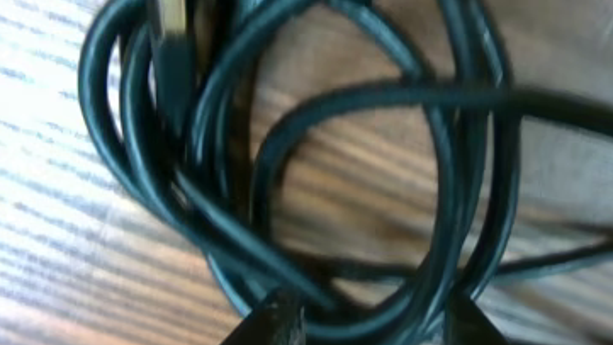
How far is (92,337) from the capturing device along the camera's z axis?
17.6cm

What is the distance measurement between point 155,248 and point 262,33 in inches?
3.02

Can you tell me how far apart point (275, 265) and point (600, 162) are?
90mm

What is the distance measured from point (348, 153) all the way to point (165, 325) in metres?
0.078

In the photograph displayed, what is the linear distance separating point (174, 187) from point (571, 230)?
0.356ft

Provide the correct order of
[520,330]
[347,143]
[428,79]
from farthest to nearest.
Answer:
[520,330]
[347,143]
[428,79]

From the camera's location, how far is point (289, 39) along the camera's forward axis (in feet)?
0.429

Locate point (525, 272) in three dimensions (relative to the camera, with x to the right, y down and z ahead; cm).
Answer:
(6.4, 2.9, 15.7)

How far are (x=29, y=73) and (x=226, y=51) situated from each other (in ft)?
0.179

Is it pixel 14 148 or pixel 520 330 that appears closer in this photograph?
pixel 14 148

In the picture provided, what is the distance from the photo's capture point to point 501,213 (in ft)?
0.395

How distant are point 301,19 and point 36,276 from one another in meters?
0.105

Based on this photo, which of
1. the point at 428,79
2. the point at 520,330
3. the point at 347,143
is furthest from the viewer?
the point at 520,330

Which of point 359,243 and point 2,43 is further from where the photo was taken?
point 359,243

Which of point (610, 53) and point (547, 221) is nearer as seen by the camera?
point (610, 53)

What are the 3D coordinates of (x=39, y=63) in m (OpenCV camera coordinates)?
(-0.063, -0.026, 0.137)

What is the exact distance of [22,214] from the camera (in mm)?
157

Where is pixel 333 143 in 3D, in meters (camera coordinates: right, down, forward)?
(0.007, -0.008, 0.143)

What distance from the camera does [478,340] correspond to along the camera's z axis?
74 millimetres

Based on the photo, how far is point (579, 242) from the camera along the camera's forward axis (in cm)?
15.4

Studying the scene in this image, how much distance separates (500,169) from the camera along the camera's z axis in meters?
0.118

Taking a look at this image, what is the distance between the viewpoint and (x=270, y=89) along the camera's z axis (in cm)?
13.7

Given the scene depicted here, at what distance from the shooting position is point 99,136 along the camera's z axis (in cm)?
12.5
